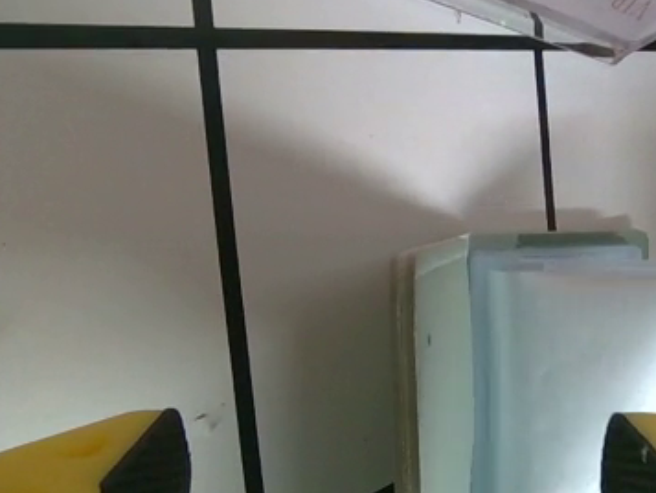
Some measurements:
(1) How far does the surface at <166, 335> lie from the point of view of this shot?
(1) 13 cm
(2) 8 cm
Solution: (1)
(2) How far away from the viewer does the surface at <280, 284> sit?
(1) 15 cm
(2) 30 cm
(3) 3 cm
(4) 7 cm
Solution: (1)
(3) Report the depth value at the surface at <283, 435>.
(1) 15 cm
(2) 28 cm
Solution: (1)
